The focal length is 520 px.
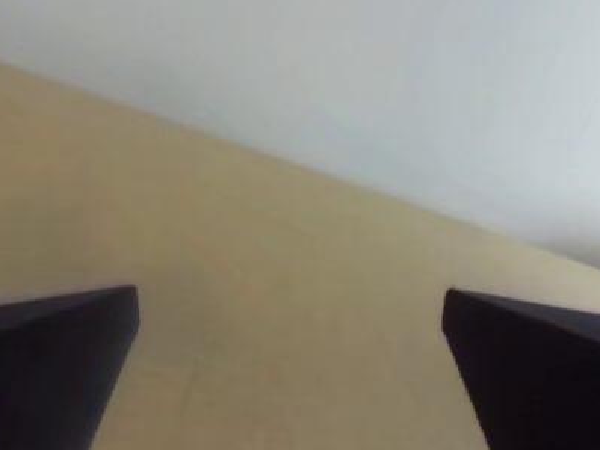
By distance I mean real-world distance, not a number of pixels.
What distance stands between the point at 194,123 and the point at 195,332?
44.2 centimetres

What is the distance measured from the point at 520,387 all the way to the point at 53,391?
0.075 meters

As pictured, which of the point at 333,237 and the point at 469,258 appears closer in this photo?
the point at 333,237

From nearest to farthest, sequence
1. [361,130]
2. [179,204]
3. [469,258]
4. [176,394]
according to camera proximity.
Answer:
[176,394], [179,204], [469,258], [361,130]

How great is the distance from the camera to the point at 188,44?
2.014 feet

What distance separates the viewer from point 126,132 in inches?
17.56

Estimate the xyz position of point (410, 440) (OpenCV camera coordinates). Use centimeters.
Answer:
(6.1, 12.1, 26.9)

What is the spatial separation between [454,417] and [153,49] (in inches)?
21.35

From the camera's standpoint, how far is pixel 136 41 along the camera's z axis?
607 millimetres

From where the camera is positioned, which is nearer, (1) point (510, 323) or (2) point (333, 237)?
(1) point (510, 323)

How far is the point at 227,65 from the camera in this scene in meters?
0.632

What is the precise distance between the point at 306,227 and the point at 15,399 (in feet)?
1.233

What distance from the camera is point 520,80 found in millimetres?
668

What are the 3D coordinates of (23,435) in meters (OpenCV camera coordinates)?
(-0.040, 0.032, 0.064)

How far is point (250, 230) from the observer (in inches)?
15.48

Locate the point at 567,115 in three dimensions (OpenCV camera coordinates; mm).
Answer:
(404, -156, 699)

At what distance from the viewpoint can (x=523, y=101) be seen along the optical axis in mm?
684

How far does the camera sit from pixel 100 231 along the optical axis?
1.030 feet

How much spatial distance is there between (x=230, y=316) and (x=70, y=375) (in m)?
0.225

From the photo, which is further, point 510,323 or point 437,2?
point 437,2

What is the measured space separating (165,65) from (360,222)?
334 millimetres

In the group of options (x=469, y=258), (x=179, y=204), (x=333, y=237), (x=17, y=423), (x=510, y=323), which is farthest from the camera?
(x=469, y=258)

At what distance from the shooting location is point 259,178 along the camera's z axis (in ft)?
1.558
